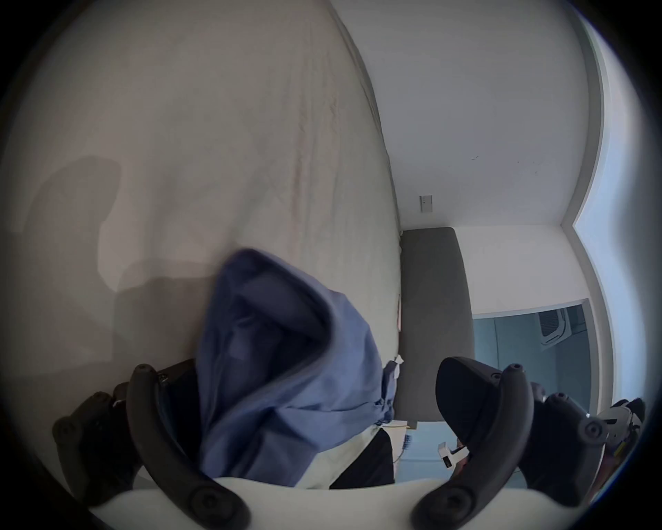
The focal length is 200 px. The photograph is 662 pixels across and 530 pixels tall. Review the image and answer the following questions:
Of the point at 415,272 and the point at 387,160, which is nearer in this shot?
the point at 387,160

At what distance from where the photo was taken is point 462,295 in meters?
1.142

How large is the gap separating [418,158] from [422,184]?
213 mm

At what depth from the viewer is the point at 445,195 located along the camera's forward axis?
1.302 metres

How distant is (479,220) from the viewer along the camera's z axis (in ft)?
4.542

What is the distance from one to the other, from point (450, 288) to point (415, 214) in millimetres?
684

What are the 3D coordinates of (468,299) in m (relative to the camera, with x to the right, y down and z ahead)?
(0.926, 0.227, 1.112)

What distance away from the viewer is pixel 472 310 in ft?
3.647

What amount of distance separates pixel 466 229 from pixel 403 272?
30.22 inches

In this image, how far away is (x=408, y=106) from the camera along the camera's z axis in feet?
2.817

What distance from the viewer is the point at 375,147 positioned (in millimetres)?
608

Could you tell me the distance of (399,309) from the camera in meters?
1.168

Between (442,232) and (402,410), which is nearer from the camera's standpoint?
(402,410)

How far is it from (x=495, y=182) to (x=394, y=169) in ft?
2.704

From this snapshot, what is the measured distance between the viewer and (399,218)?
4.952 ft

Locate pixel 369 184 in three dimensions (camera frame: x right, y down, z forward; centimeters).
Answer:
(9.2, -19.6, 44.1)

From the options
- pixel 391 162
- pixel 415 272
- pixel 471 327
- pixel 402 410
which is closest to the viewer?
pixel 402 410

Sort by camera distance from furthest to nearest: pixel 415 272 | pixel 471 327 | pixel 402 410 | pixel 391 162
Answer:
pixel 415 272, pixel 391 162, pixel 471 327, pixel 402 410

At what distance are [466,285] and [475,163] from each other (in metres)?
0.879

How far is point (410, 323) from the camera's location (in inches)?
46.41

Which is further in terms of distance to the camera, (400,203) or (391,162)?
(400,203)

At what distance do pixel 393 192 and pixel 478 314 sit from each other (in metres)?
1.025

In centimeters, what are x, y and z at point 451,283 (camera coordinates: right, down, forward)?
(85.2, 12.2, 122.4)
